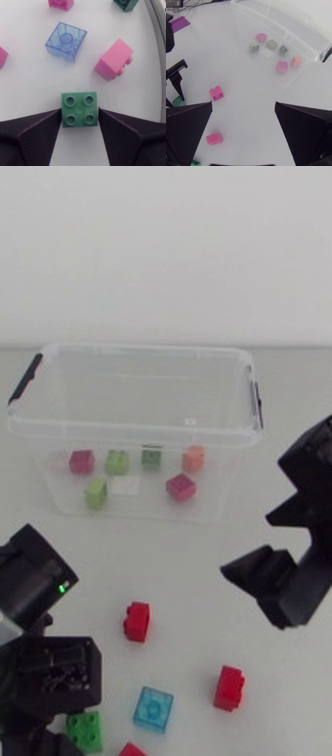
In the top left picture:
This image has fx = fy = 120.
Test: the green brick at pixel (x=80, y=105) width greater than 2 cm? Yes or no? Yes.
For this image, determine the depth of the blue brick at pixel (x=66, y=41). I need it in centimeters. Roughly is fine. 11
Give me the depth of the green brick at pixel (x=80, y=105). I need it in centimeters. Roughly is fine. 10
